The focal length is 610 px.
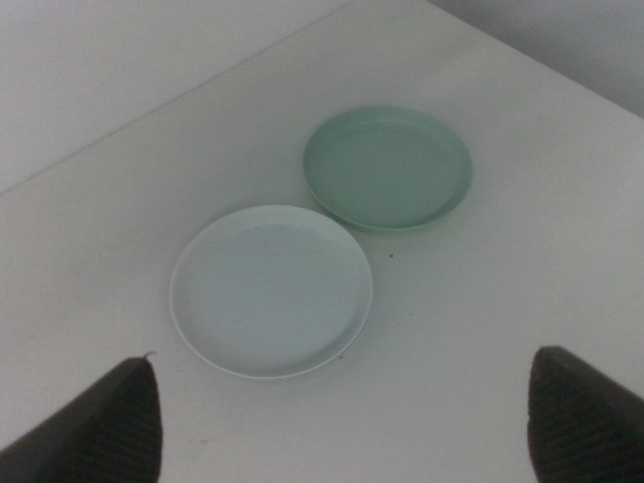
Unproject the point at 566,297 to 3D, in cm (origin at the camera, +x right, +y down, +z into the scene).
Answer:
(23.0, 5.2, 57.0)

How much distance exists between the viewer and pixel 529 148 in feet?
2.237

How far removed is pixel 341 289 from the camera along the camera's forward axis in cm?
57.3

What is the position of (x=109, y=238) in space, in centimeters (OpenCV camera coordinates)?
(-21.4, -0.3, 61.7)

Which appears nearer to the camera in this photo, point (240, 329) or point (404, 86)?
point (240, 329)

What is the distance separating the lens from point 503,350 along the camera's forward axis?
0.538 metres

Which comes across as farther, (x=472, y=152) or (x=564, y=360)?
(x=472, y=152)

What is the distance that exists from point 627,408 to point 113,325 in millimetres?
527

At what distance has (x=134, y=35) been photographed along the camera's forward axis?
649mm

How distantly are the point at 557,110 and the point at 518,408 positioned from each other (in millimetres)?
380

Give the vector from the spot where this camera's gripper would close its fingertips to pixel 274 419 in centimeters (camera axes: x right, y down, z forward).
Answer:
(-4.5, 11.8, 38.6)

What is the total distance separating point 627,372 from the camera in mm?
525

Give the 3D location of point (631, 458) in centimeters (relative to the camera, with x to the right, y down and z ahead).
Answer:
(4.2, 2.9, 8.2)

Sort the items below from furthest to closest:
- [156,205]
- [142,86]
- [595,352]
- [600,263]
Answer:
[142,86] > [156,205] > [600,263] > [595,352]

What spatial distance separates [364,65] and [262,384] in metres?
0.438

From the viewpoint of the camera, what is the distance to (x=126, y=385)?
102 mm

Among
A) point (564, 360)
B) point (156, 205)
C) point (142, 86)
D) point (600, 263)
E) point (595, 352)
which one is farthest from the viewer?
point (142, 86)

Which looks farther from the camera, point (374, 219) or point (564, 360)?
point (374, 219)

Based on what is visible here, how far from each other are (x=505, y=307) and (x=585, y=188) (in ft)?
0.599

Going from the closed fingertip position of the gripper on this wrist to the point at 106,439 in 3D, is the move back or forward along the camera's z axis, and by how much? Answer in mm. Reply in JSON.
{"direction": "back", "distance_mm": 25}

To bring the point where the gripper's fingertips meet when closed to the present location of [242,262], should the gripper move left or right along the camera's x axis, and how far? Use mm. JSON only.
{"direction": "left", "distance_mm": 83}

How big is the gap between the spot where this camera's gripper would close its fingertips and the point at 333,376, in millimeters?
417

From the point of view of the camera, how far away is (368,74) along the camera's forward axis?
75.9cm

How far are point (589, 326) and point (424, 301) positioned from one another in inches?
5.89

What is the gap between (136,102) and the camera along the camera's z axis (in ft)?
2.310

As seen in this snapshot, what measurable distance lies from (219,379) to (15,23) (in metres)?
0.370

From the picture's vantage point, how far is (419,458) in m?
0.484
